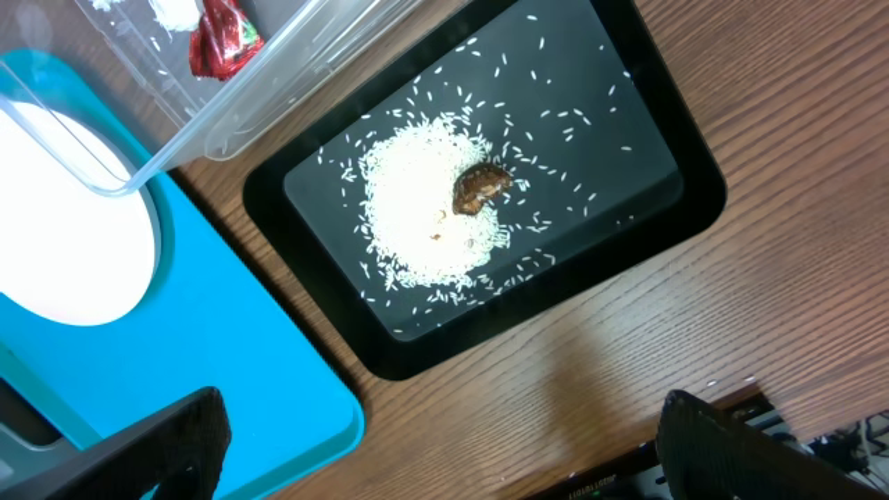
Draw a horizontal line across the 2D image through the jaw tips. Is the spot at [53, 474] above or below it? below
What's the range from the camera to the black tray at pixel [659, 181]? 301 mm
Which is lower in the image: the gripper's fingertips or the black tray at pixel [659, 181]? the gripper's fingertips
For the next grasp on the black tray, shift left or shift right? right
